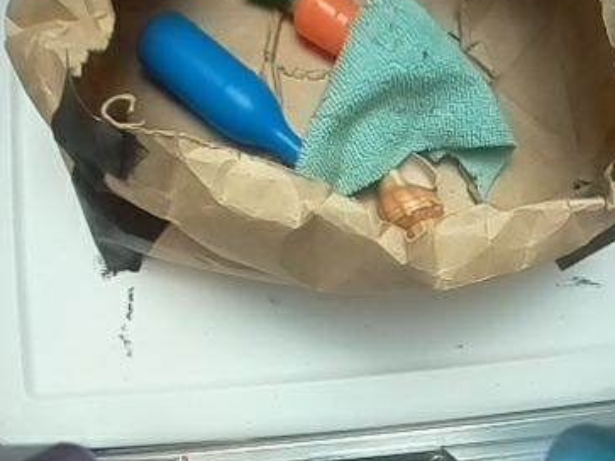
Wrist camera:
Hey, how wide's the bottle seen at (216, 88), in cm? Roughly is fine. 3
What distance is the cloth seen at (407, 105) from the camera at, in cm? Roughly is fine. 28
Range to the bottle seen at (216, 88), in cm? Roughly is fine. 28
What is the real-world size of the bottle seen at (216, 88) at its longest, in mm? 104
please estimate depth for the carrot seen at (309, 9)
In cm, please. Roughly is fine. 30
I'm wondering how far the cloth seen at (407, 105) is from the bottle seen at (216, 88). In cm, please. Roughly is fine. 10
